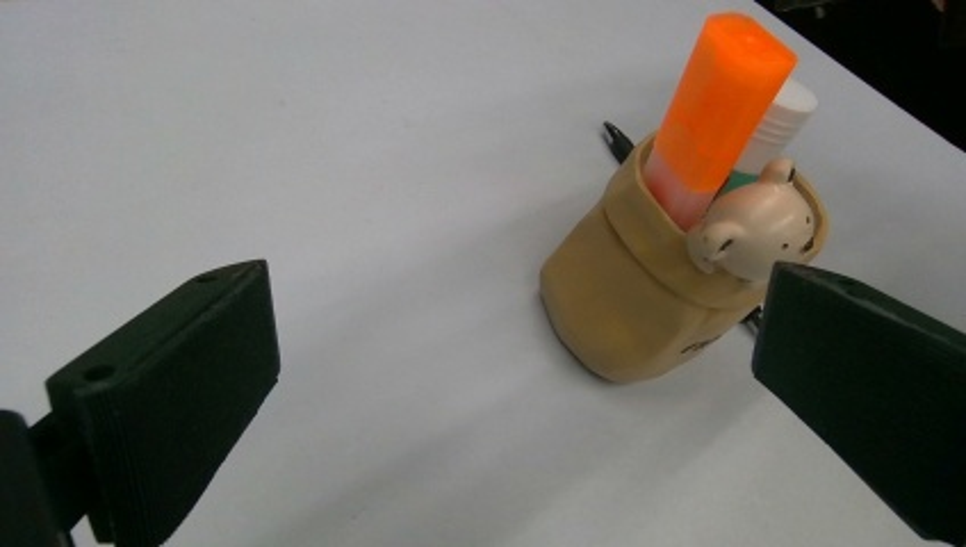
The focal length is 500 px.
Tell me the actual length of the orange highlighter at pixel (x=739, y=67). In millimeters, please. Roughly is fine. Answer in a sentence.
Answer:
The longest visible dimension of the orange highlighter at pixel (x=739, y=67) is 51 mm.
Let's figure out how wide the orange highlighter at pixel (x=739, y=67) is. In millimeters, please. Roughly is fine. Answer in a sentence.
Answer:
The real width of the orange highlighter at pixel (x=739, y=67) is roughly 22 mm.
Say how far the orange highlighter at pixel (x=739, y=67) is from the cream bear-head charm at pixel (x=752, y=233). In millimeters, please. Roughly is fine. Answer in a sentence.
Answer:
Measured in 3D, the distance from the orange highlighter at pixel (x=739, y=67) to the cream bear-head charm at pixel (x=752, y=233) is 41 mm.
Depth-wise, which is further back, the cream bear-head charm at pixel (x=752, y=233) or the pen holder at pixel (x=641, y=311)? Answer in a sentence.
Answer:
Ranking the cream bear-head charm at pixel (x=752, y=233) and the pen holder at pixel (x=641, y=311) by depth, the farther comes out as the pen holder.
